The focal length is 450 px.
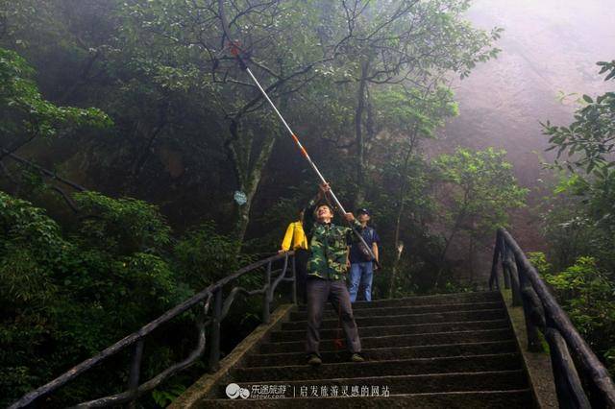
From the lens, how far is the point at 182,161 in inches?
549

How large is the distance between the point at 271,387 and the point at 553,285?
5.88m

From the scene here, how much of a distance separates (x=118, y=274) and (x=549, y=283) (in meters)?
6.66

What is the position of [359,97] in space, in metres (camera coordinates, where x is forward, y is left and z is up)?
(11.31, -1.30, 2.67)

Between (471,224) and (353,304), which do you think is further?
(471,224)

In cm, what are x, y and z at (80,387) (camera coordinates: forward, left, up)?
(526, 263, -212)

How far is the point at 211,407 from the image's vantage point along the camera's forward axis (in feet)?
13.0

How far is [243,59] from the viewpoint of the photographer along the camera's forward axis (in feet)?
28.3

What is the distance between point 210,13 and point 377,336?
7.42 meters

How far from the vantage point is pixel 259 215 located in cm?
1327

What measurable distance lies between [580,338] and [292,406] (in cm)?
245

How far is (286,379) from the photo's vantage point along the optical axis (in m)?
4.55

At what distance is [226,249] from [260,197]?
6152 mm

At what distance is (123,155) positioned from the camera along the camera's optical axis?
13344 millimetres

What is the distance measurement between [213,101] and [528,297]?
8889 millimetres

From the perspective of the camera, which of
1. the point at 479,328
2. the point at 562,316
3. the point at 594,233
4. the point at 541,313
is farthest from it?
the point at 594,233

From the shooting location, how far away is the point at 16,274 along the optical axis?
5402 mm

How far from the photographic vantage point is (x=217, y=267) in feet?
24.7

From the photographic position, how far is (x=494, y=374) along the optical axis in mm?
3883

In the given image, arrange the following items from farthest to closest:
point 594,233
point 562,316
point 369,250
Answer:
point 594,233 > point 369,250 > point 562,316

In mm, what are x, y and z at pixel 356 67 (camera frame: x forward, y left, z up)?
(10156, -1085, 3062)

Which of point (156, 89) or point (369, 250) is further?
point (156, 89)

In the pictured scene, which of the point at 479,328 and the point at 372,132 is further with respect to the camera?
the point at 372,132
